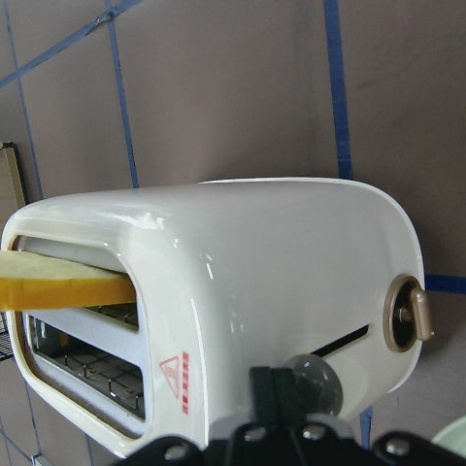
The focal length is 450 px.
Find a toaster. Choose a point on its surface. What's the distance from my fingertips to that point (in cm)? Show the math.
Where the fingertips would meet: pixel (272, 398), depth: about 16.0 cm
Toaster: pixel (265, 271), depth: about 17.4 cm
Forward = object depth - fingertip depth = 17.4 - 16.0 = 1.4 cm
Right of the fingertips: about -0.2 cm
Down from the fingertips: about -4.4 cm
Distance = sqrt(forward^2 + right^2 + down^2) = sqrt(1.4^2 + (-0.2)^2 + (-4.4)^2) = 4.6 cm
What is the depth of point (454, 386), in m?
0.27
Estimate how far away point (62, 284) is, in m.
0.19
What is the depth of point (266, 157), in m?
0.33
